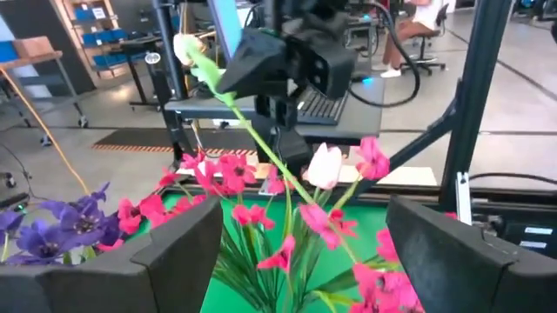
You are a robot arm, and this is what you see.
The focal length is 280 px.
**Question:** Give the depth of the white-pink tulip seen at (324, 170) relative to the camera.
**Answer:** approximately 0.285 m

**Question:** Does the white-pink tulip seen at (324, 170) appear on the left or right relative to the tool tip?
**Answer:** right

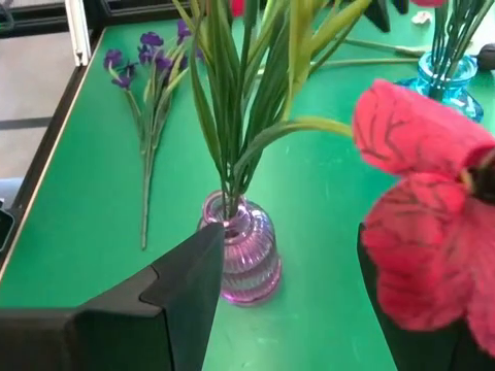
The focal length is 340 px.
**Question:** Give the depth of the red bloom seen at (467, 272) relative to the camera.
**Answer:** approximately 0.054 m

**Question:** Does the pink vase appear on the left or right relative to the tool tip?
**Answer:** left

